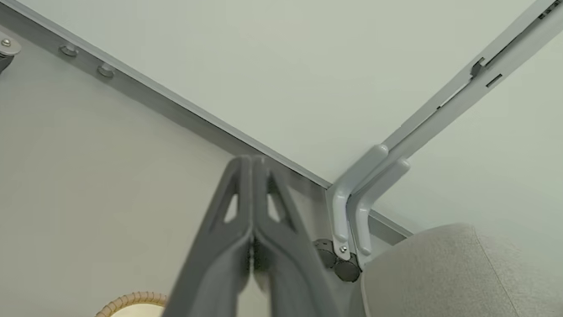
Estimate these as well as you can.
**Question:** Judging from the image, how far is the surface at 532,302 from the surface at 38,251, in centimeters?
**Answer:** Around 67.5cm

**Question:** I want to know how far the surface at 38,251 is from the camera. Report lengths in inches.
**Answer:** Around 21.3in

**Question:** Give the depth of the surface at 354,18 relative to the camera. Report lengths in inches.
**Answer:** Around 30.1in

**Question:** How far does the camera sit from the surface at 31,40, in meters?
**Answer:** Around 0.788m

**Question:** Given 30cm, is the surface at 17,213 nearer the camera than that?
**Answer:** No

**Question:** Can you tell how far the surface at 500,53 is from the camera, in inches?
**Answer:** Around 32.3in

